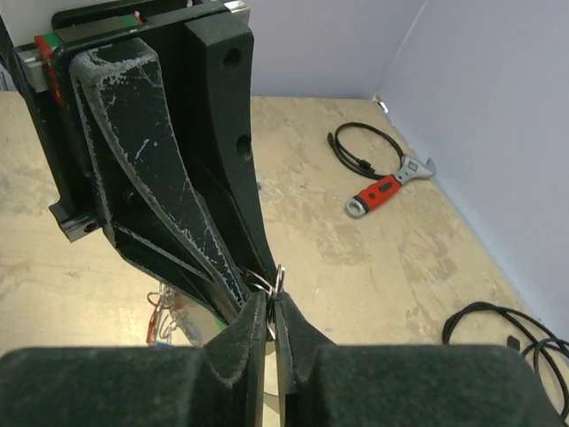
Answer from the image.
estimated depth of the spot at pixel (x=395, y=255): 59 cm
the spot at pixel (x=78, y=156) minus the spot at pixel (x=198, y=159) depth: -2 cm
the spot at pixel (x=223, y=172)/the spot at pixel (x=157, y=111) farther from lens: the spot at pixel (x=223, y=172)
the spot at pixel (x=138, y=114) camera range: 11 cm
